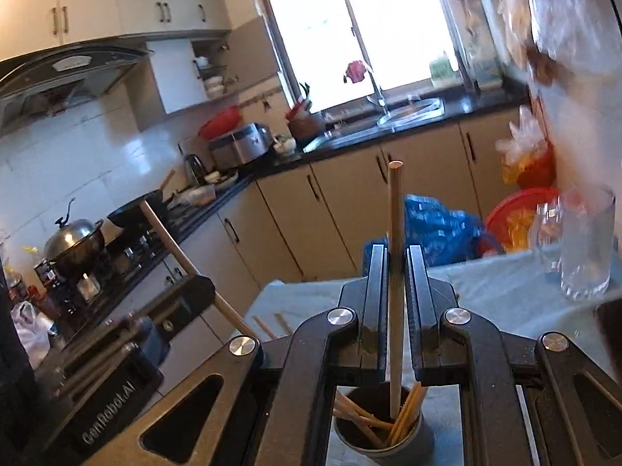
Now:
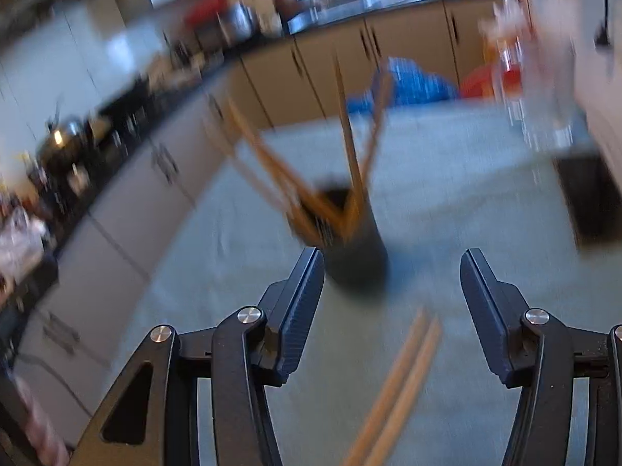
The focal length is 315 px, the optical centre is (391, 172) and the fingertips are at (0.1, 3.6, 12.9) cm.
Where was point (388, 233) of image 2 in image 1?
[432, 411]
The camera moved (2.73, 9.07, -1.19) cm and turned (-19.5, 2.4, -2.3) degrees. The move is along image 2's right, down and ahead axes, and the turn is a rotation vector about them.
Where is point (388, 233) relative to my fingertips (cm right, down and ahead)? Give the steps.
Same point in image 1: (432, 411)
Lens distortion: too large to triangulate
Depth by eye ≈ 38.4 cm
Right of the camera = (x − centre x) × depth ÷ focal length = (388 − 391) × 38.4 ÷ 315 = -0.4 cm
Down from the camera = (y − centre y) × depth ÷ focal length = (233 − 172) × 38.4 ÷ 315 = 7.4 cm
Offset = (right, down, depth) − fingertips = (-0.4, 7.4, 38.4) − (0.1, 3.6, 12.9) = (-0.5, 3.8, 25.5) cm
Between the fingers? no
